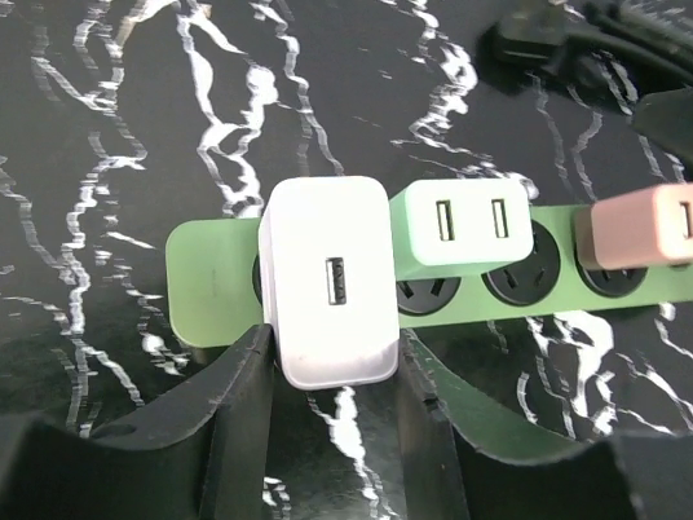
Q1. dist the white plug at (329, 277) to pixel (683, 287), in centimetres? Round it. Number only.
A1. 18

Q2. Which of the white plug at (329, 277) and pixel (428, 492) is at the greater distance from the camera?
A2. white plug at (329, 277)

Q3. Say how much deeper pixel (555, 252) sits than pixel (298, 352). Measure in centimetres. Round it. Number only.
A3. 8

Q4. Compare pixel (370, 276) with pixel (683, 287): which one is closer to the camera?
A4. pixel (370, 276)

